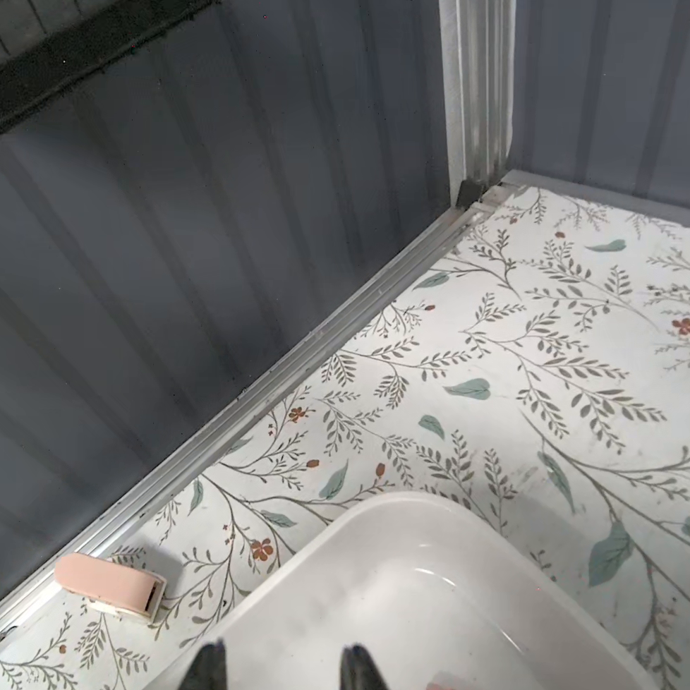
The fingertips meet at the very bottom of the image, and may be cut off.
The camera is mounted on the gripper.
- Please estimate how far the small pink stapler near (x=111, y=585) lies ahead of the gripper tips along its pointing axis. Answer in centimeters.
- The small pink stapler near (x=111, y=585): 15.0 centimeters.
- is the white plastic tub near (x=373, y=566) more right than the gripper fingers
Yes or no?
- yes
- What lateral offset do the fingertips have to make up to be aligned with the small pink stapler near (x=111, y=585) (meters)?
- Looks like 0.111 meters left.
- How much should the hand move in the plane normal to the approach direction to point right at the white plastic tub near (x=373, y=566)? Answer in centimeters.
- The gripper should go 4.4 centimeters right and 10.0 centimeters down.
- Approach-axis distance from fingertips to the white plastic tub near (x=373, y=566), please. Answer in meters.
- The white plastic tub near (x=373, y=566): 0.130 meters.
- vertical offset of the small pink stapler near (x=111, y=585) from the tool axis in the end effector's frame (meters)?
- It's 0.135 meters down.
